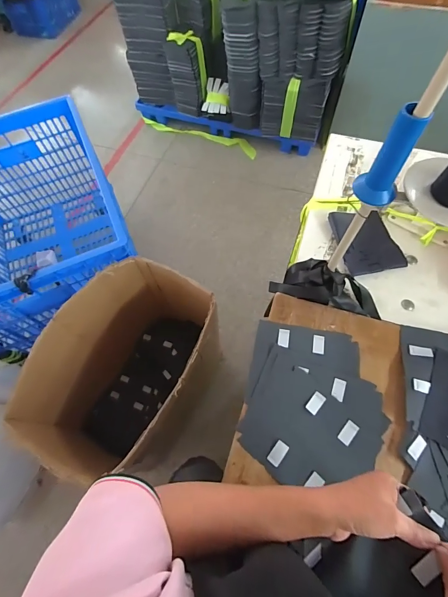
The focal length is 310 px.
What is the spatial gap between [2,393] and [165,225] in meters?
1.204

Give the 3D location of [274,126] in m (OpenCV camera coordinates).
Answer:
(0.321, -1.102, 1.919)

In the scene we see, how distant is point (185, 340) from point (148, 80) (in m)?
1.896

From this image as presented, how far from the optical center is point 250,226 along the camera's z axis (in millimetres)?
1921

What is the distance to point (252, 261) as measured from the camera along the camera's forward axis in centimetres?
172.2

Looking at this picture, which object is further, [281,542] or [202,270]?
[202,270]

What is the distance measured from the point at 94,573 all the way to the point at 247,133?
2270mm

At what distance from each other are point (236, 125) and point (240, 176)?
33.6cm

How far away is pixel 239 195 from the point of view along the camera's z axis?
2058mm

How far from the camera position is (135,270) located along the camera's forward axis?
983 mm

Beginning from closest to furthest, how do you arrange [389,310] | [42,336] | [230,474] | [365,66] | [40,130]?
[230,474] → [389,310] → [42,336] → [40,130] → [365,66]

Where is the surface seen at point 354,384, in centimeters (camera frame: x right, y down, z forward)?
(24.0, 15.6, 59.2)

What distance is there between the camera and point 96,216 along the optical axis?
5.772ft

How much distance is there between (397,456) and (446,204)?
0.406 m

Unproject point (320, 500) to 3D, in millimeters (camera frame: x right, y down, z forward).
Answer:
(97, 202, 334)

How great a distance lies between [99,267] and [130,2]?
1735mm

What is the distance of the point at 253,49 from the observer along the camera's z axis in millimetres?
1570

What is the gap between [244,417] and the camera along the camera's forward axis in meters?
0.585

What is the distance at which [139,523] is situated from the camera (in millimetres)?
273

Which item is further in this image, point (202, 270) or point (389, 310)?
point (202, 270)

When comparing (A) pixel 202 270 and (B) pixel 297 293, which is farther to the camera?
(A) pixel 202 270

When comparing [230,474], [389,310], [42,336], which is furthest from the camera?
[42,336]

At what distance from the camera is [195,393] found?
1392 mm
